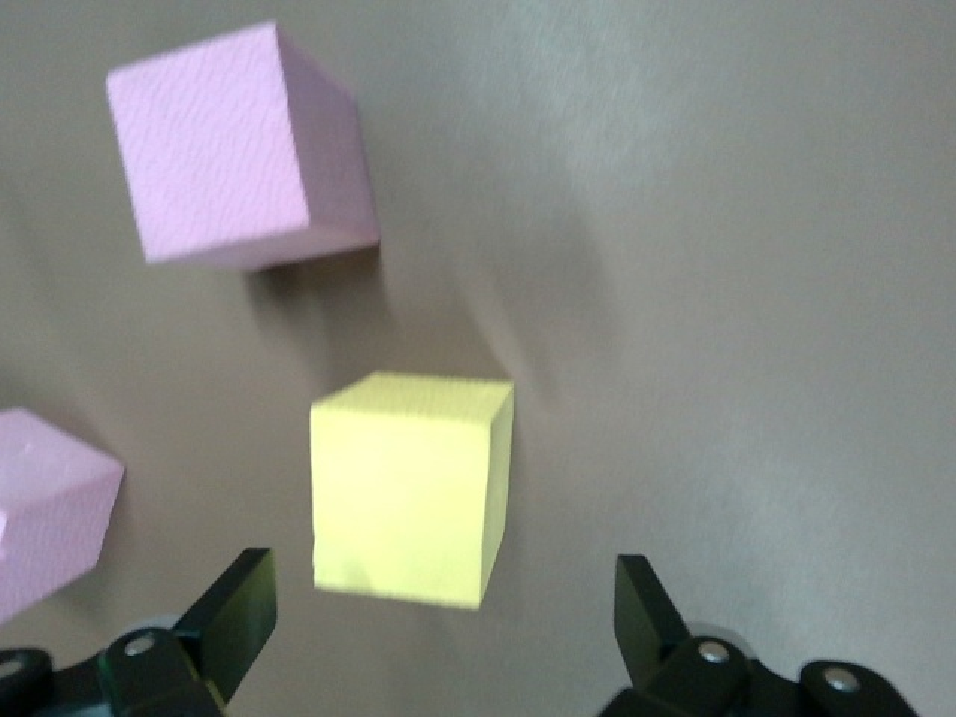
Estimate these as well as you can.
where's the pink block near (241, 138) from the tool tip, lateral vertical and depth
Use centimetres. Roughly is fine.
left 6, up 13, forward 2

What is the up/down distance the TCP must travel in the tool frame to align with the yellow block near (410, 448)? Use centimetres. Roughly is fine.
up 3

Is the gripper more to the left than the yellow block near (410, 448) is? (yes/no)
no

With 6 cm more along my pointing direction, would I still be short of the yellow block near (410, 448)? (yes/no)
no

